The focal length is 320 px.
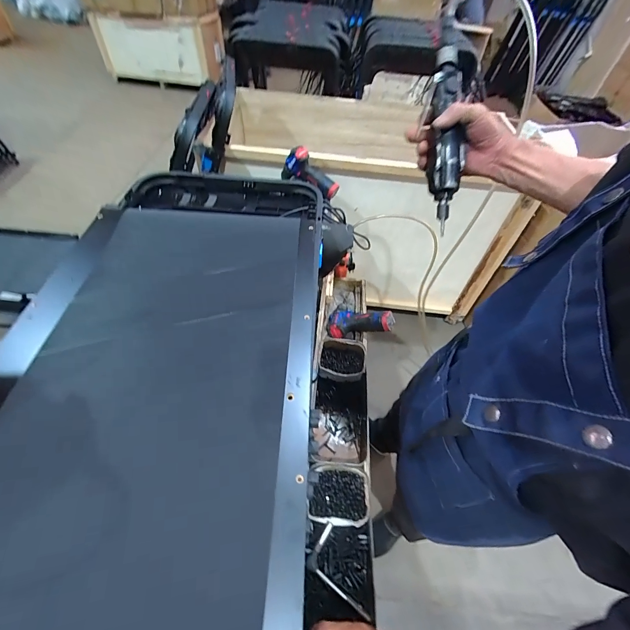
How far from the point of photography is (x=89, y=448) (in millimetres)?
462

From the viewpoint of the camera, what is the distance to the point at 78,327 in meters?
0.501

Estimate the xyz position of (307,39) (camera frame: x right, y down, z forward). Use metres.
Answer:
(-0.034, -1.218, 1.402)

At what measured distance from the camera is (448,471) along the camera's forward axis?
0.452 m

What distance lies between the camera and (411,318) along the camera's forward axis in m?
1.701

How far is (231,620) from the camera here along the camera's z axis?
1.301 feet

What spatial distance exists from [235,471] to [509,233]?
1322 mm

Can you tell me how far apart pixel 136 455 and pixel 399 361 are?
1292 mm

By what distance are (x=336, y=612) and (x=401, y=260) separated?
4.103 ft

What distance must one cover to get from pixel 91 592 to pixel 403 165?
49.81 inches

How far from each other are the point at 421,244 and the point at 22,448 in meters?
1.408

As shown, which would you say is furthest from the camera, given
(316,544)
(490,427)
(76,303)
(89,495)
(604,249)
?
(316,544)

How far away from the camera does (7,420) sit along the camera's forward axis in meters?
0.424

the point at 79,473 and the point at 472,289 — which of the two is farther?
the point at 472,289

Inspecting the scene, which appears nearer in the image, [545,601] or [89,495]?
[89,495]

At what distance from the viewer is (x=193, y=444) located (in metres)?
0.509

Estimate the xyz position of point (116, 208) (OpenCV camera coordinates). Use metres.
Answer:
(-0.452, -0.243, 0.724)

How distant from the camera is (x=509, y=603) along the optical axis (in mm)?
1013

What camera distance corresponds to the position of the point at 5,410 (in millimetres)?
426

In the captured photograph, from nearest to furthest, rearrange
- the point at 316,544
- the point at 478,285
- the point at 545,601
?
the point at 316,544 → the point at 545,601 → the point at 478,285

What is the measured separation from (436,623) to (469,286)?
1.253 m

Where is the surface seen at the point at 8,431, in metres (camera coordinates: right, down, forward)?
(-0.407, 0.155, 0.422)
